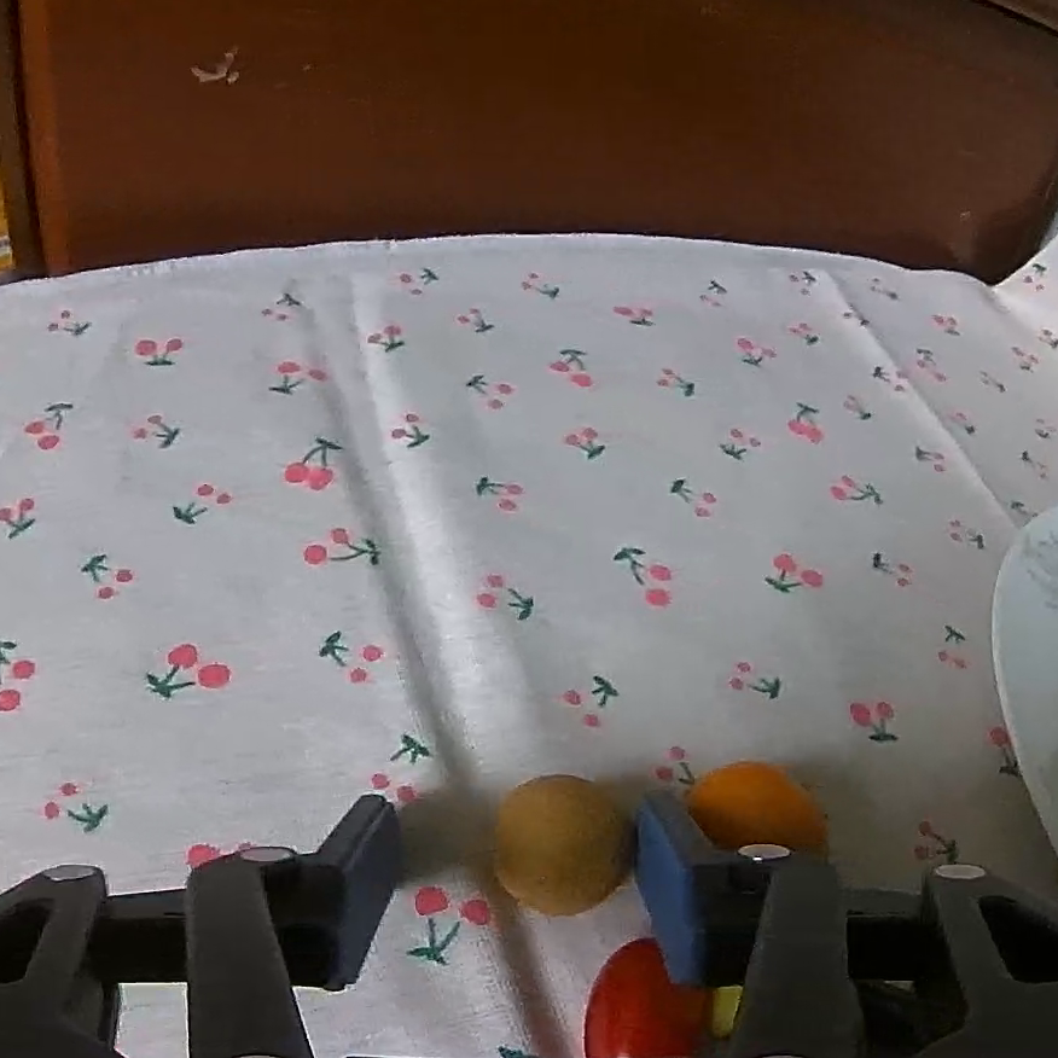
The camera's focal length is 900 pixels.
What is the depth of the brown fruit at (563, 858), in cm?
16.8
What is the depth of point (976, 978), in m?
0.069
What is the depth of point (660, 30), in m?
0.260
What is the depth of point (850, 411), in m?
0.293
